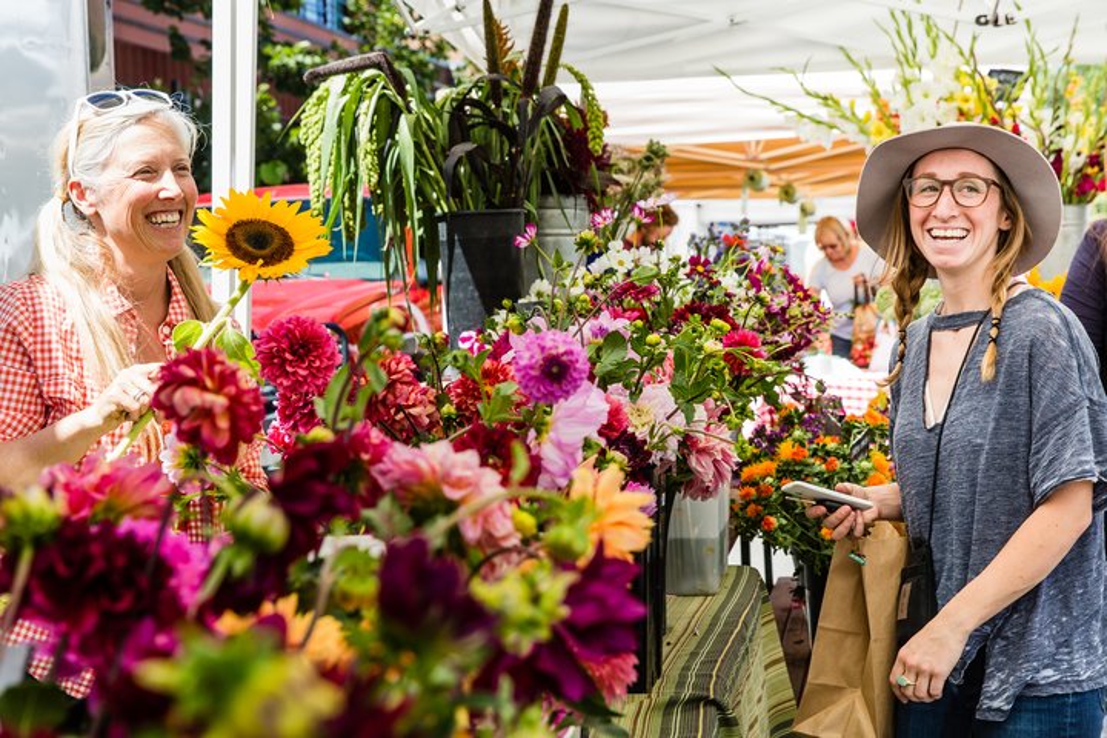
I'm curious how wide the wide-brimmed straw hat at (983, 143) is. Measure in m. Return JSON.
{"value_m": 0.33}
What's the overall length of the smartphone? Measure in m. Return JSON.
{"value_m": 0.15}
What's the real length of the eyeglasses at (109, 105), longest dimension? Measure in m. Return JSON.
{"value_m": 0.15}
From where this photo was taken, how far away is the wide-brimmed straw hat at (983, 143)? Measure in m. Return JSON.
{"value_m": 2.83}
